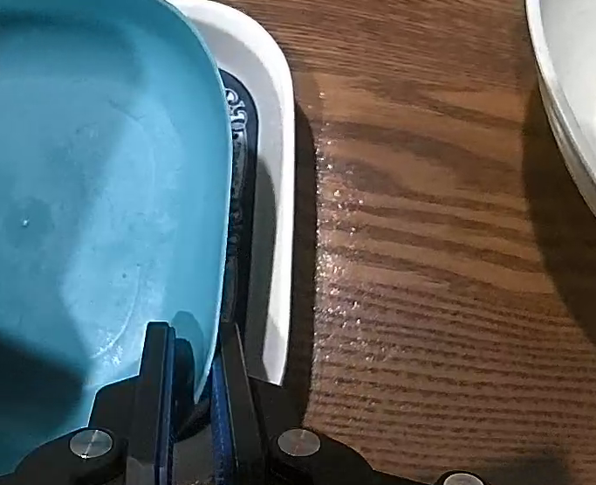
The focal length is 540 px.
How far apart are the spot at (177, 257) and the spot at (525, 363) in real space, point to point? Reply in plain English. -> approx 107 mm
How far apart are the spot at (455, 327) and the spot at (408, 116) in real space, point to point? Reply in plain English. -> approx 70 mm
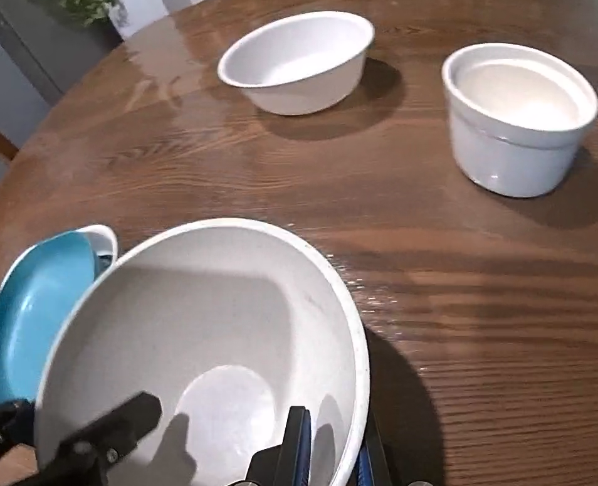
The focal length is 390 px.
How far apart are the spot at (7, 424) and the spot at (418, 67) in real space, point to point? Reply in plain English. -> approx 355 mm
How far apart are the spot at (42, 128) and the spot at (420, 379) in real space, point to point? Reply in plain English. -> approx 619 mm
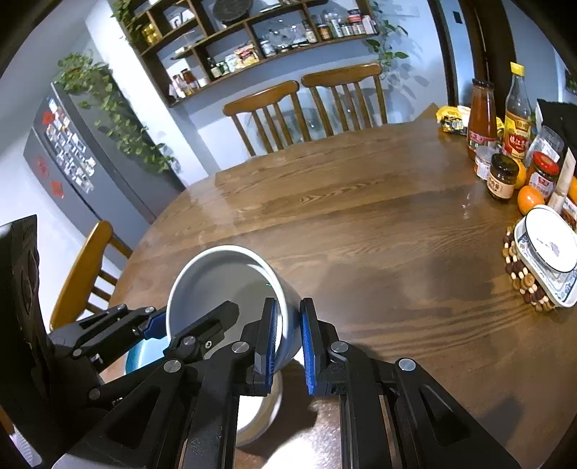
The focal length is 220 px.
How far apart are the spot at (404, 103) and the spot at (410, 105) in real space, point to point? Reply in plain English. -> approx 44 mm
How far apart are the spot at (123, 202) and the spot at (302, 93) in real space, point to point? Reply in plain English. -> approx 1225 mm
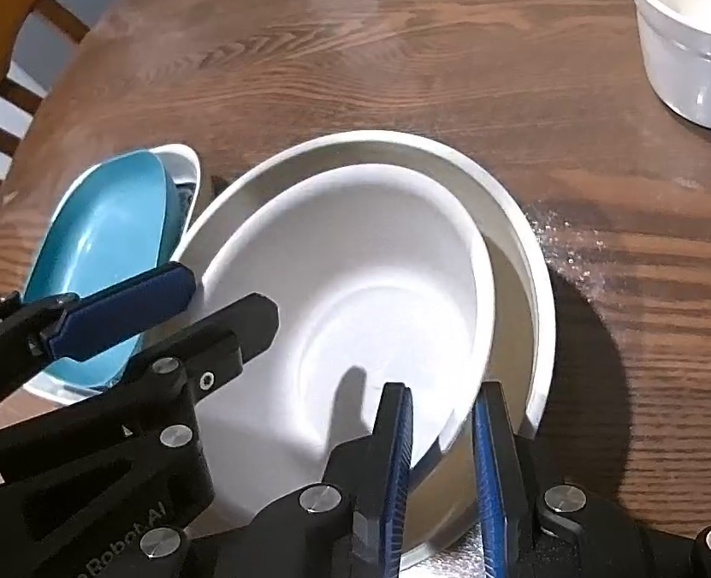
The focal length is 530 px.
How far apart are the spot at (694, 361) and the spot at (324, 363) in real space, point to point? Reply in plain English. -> approx 127 mm
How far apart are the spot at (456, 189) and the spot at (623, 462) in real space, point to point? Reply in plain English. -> approx 103 mm
